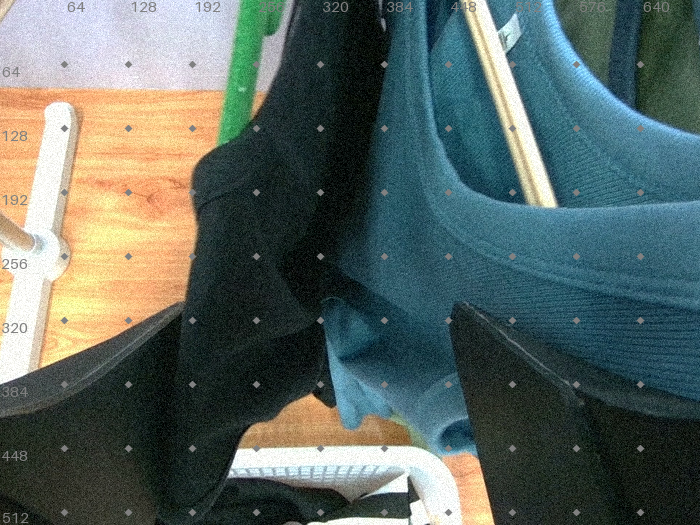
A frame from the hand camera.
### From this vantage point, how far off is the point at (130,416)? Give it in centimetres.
9.9 centimeters.

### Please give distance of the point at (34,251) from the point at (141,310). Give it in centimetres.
12.1 centimeters.

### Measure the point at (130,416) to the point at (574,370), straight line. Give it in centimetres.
9.2 centimeters.

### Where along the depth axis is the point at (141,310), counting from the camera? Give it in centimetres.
48.6 centimeters.

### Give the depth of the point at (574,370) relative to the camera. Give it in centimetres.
9.2 centimeters.

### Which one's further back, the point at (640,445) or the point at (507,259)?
The point at (507,259).

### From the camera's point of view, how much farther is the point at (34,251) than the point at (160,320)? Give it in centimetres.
33.5 centimeters.

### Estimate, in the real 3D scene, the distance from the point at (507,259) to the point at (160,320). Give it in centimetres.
9.3 centimeters.

